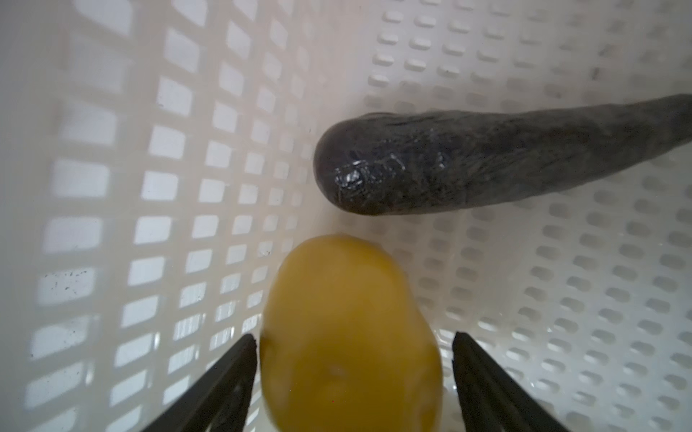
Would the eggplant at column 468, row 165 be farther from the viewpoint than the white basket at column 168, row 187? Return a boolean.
True

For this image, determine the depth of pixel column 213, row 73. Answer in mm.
Approx. 65 mm

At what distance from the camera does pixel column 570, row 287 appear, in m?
Approx. 0.114 m

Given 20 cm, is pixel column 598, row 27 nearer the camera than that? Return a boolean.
True

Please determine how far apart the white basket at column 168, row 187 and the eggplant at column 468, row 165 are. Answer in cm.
Approx. 8.9 cm

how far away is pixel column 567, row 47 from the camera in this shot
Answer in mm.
Approx. 110 mm

